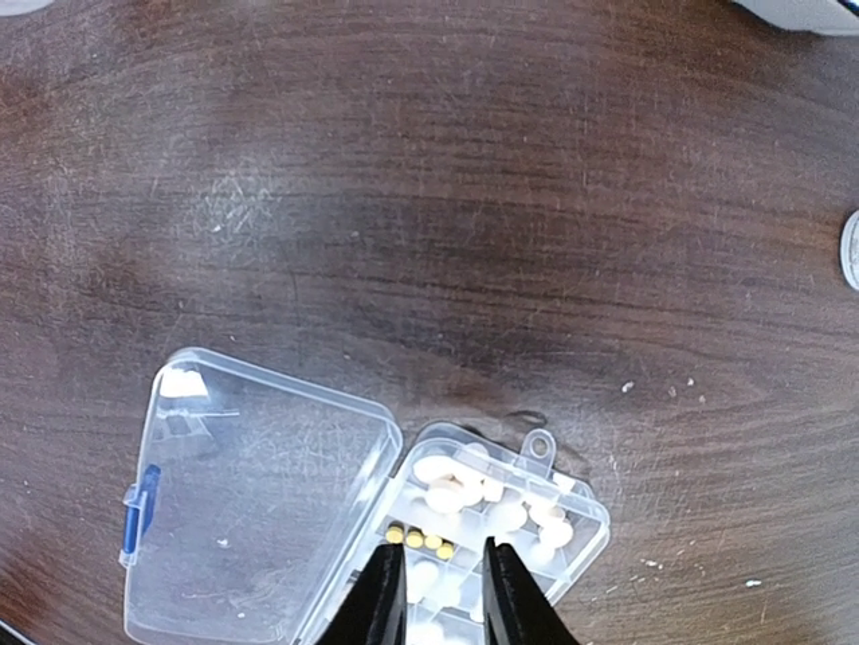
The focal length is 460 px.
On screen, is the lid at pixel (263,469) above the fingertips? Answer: yes
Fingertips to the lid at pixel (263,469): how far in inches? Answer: about 3.0 inches
